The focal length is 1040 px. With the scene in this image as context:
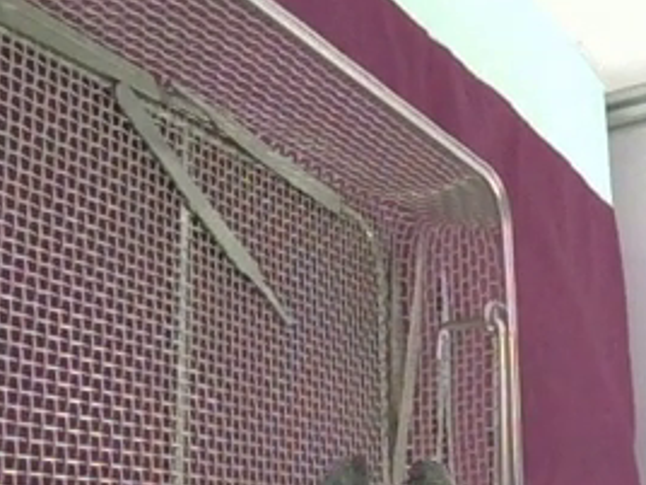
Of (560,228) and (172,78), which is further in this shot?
(560,228)

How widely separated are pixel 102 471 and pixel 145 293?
0.231 feet

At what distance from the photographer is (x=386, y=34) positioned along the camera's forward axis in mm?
605

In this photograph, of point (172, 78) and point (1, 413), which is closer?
point (1, 413)

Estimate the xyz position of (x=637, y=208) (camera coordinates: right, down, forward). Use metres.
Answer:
(0.296, -0.031, 0.961)

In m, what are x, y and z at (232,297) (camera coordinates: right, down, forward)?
(-0.037, 0.024, 0.435)

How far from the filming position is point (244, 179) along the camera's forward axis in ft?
1.51

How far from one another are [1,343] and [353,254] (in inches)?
8.84

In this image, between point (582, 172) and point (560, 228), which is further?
point (582, 172)

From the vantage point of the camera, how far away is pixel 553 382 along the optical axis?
717mm

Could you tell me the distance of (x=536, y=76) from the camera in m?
0.81

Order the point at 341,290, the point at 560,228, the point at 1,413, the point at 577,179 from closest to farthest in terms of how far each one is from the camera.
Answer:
the point at 1,413
the point at 341,290
the point at 560,228
the point at 577,179

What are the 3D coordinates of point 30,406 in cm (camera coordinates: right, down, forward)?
(-9.4, 5.3, 33.7)

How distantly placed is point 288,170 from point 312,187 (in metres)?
0.02

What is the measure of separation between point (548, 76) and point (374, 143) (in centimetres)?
39.4

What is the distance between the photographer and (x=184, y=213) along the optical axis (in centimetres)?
42.2

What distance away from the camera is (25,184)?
35.8cm

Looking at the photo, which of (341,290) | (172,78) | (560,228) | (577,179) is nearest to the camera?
(172,78)

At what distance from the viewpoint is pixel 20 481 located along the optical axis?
1.080ft

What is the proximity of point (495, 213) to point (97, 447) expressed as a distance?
25.2 centimetres

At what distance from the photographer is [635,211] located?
37.92 inches

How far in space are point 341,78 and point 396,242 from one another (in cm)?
15.0

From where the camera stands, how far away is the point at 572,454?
722mm
